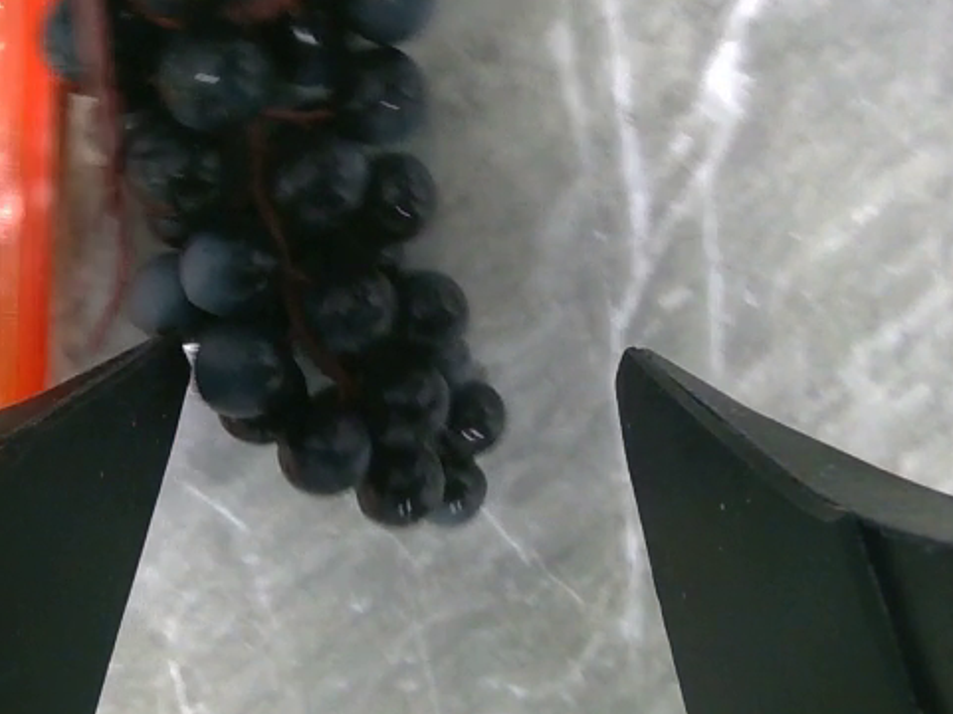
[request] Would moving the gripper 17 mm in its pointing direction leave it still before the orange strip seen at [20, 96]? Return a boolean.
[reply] True
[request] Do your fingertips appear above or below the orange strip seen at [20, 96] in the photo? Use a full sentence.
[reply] In the photo, the fingertips are below the orange strip seen at [20, 96].
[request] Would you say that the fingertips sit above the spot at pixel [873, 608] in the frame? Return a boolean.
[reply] True.
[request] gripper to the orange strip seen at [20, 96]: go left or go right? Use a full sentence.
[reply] The orange strip seen at [20, 96] is positioned to the gripper's left.
